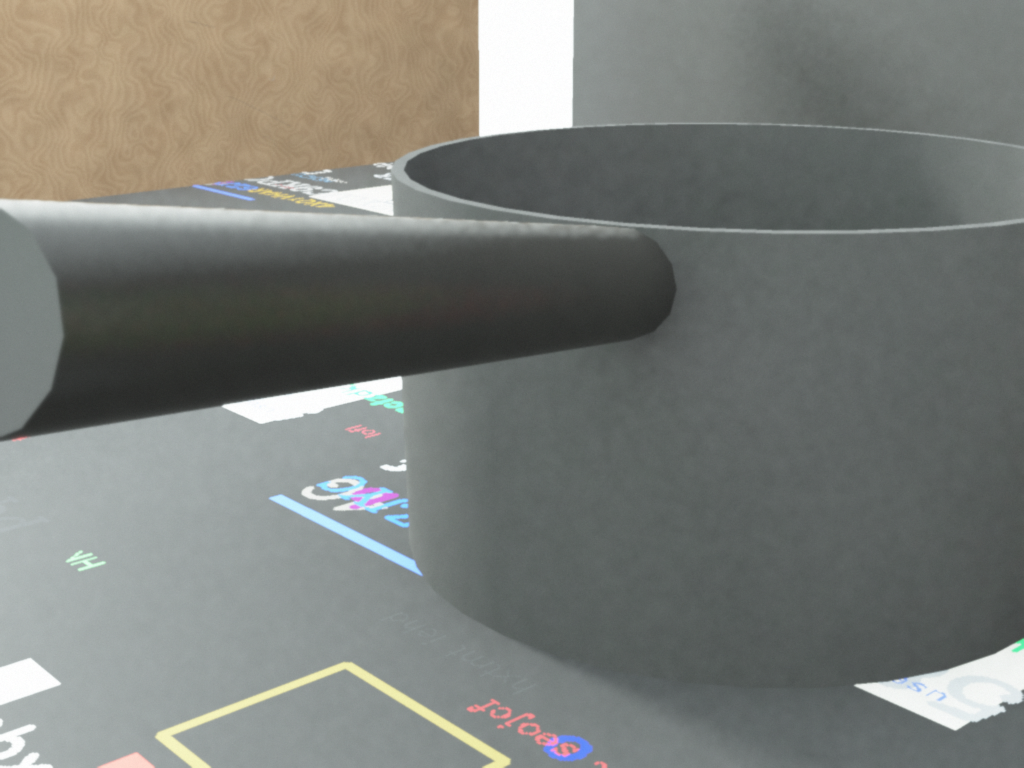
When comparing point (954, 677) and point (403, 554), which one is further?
point (403, 554)

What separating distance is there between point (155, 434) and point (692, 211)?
0.584ft

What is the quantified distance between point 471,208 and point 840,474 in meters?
0.091

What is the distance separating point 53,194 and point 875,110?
0.506 m

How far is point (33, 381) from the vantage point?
0.415 ft

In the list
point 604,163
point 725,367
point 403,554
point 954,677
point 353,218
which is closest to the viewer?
point 353,218

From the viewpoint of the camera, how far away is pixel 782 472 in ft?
0.940

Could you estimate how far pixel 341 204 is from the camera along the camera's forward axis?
0.847m

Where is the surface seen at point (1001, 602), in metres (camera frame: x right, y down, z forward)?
(0.104, 0.046, 0.312)

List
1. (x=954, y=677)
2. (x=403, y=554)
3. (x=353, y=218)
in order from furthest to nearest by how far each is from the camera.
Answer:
(x=403, y=554)
(x=954, y=677)
(x=353, y=218)

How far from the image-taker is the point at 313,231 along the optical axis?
6.61 inches

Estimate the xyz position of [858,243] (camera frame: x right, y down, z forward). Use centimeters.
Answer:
(6.4, -2.6, 27.2)

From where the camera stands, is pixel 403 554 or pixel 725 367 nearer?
pixel 725 367

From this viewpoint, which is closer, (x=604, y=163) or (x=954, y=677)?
(x=954, y=677)

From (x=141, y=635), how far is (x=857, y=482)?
15.8 centimetres

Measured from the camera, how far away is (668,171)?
0.434 meters

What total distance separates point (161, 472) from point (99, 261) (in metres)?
0.301

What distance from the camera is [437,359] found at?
19.8 centimetres

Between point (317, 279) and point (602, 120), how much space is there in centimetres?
97.3

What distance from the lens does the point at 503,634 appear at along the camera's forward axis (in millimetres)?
324

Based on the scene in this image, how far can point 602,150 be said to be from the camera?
0.427 metres

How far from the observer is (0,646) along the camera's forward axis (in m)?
0.319

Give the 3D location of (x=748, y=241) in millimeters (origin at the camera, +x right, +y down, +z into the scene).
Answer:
(44, -26, 273)
